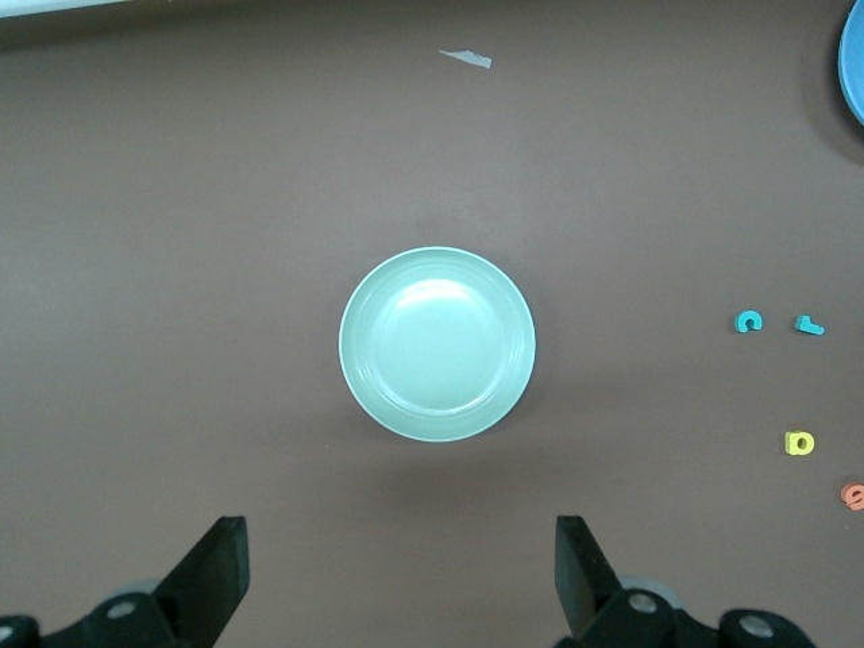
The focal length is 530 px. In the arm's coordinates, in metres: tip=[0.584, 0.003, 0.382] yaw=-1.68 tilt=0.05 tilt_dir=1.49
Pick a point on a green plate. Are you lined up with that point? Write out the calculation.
Green plate: at (436, 334)
Going straight down, the gripper lands at: (444, 356)
Error right in the picture ≈ -0.008 m
Error up in the picture ≈ 0.024 m
Picture right, in the arm's axes = (cos(yaw), sin(yaw)) = (cos(-1.68), sin(-1.68)) = (-0.109, -0.994)
Picture up, in the arm's axes = (-sin(yaw), cos(yaw)) = (0.994, -0.109)
Move = error right × picture right + error up × picture up = -0.008 × (-0.109, -0.994) + 0.024 × (0.994, -0.109) = (0.025, 0.005) m
New position = tip + move = (0.584, 0.003) + (0.025, 0.005) = (0.609, 0.008) m
Distance to move = √(0.025² + 0.005²) = 0.025 m
Lined up (within 0.02 m)? 0.025 ≥ 0.02, so no
